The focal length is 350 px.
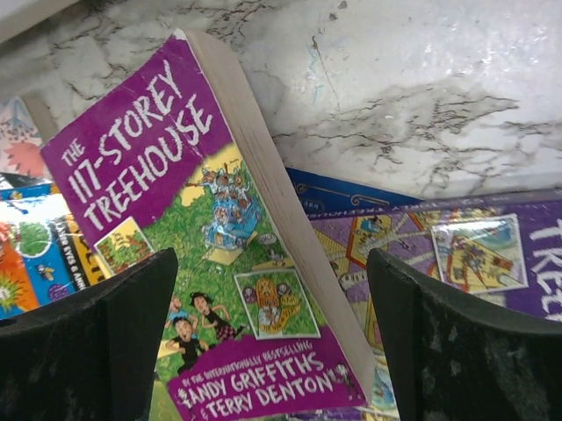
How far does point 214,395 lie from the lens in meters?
0.206

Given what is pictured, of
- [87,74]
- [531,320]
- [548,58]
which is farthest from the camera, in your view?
[87,74]

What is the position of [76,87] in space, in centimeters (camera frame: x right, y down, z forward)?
(-15.1, -9.2, 24.9)

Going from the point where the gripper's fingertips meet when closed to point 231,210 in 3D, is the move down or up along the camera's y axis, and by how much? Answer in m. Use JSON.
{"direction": "up", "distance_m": 0.020}

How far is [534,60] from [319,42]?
10.9cm

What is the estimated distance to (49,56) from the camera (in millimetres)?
249

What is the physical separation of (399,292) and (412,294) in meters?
0.012

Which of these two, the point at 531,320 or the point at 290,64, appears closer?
the point at 531,320

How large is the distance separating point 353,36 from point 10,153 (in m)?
0.248

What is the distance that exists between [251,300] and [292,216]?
4.9cm

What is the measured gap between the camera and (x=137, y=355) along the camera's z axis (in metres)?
0.110

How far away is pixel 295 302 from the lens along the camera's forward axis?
6.61 inches

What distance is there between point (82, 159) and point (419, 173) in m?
0.191

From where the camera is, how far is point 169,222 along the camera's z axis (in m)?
0.184

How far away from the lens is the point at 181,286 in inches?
7.62

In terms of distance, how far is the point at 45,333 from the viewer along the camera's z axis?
69mm

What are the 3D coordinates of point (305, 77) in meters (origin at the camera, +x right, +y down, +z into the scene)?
(0.013, -0.079, 0.201)

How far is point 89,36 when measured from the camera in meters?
0.235

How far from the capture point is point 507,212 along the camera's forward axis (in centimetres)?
16.4

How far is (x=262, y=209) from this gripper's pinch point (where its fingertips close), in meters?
0.022

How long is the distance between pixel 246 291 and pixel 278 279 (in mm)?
21

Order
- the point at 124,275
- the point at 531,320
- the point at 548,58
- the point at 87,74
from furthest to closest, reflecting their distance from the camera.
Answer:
the point at 87,74 → the point at 548,58 → the point at 124,275 → the point at 531,320

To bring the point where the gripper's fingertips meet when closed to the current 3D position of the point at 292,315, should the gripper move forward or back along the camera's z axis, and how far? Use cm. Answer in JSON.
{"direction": "forward", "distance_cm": 2.2}

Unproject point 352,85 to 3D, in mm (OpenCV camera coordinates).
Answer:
(39, -72, 195)

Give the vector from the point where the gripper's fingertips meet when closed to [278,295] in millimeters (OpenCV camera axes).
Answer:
(3, 21, 22)

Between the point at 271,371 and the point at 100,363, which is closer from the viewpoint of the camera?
the point at 100,363
